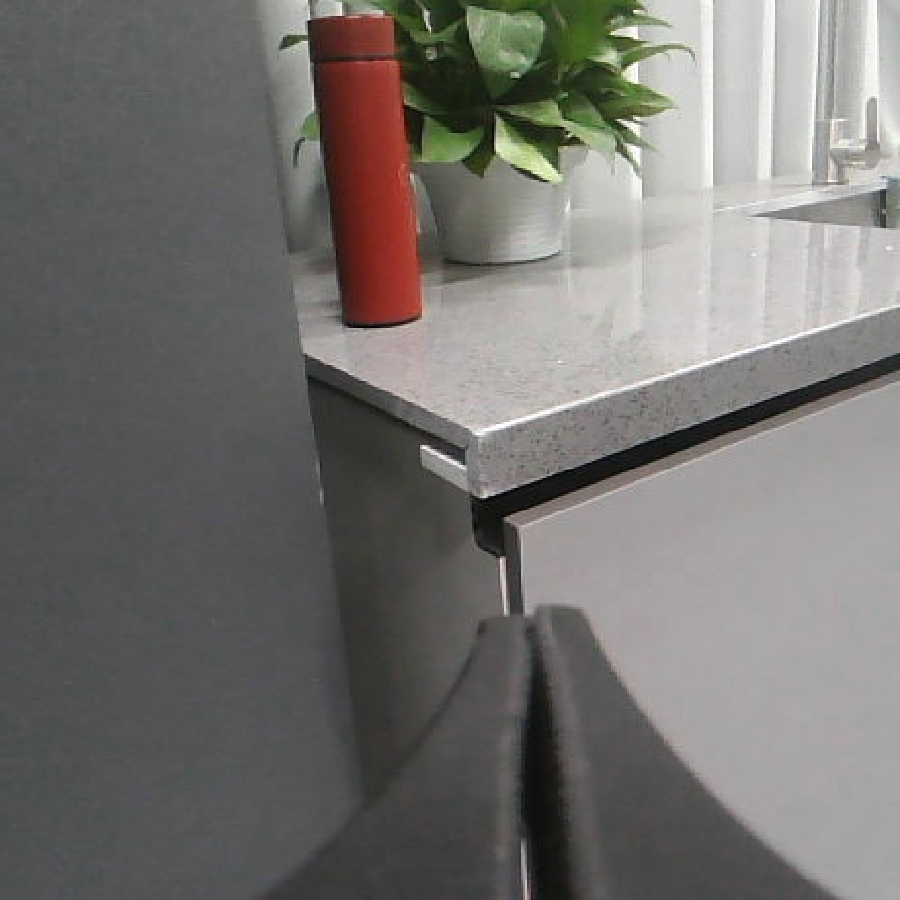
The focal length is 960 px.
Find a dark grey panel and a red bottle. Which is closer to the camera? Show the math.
Dark grey panel: at (96, 450), depth: about 47.7 cm
Red bottle: at (368, 170), depth: about 77.5 cm
Compare the depths: 47.7 < 77.5
Closer to the camera: dark grey panel
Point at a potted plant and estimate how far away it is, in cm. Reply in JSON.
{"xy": [489, 81], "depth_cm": 92.0}
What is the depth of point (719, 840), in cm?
6.8
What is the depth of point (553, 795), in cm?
8.5
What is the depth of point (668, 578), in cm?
70.8
